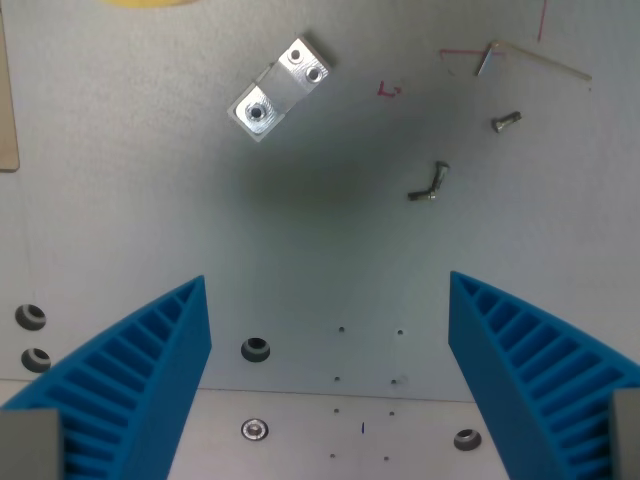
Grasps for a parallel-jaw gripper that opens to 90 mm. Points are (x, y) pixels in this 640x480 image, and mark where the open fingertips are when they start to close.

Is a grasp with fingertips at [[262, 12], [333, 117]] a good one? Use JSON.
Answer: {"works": true}

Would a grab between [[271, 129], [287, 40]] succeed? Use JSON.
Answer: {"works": false, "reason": "too_narrow"}

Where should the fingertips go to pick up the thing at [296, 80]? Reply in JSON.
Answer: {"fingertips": [[246, 53], [309, 118]]}

